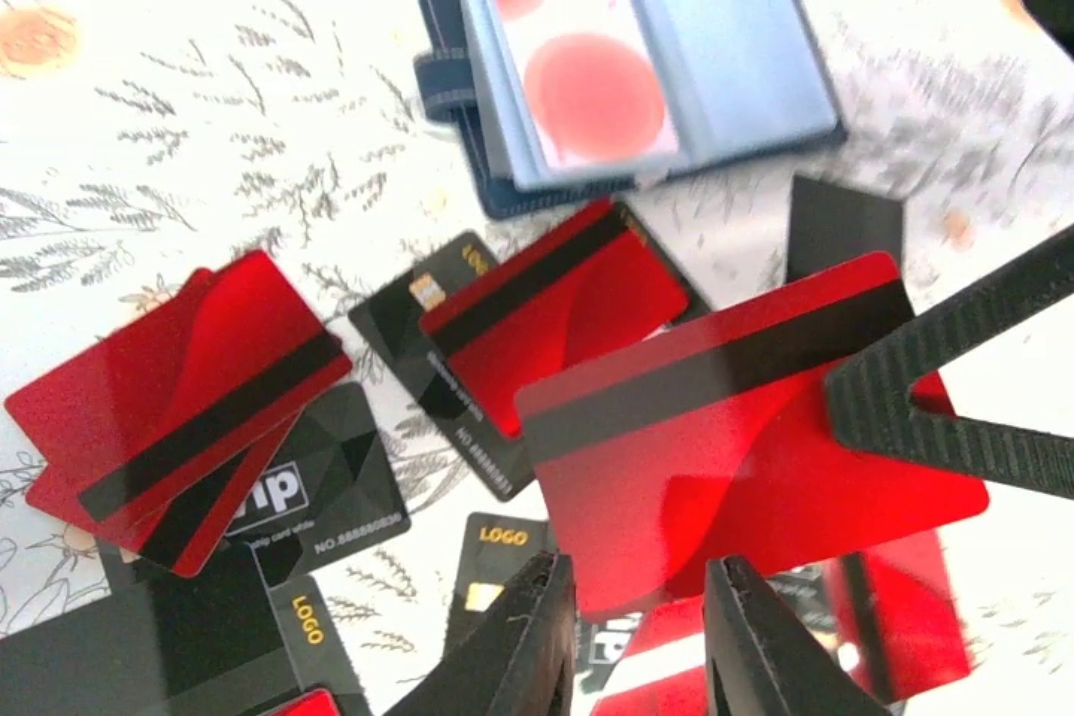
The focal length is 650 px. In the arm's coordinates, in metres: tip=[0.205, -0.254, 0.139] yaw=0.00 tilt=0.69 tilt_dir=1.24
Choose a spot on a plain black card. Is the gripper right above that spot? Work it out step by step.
Plain black card: at (169, 649)
Spot straight below the gripper: (590, 560)
Offset right in the image ≈ -0.112 m
Offset up in the image ≈ -0.031 m
Image right, in the arm's axes = (cos(yaw), sin(yaw)) = (cos(0.00), sin(0.00)) = (1.000, 0.000)
Image up, in the arm's axes = (-sin(yaw), cos(yaw)) = (0.000, 1.000)
Move = offset right * image right + offset up * image up = -0.112 * (1.000, 0.000) + (-0.031) * (0.000, 1.000) = (-0.112, -0.031) m
Goal = tip + move = (0.205, -0.254) + (-0.112, -0.031) = (0.093, -0.285) m
Distance to move = sqrt((-0.112)^2 + (-0.031)^2) = 0.116 m
Lined up (within 0.02 m)? 0.116 >= 0.02, so no
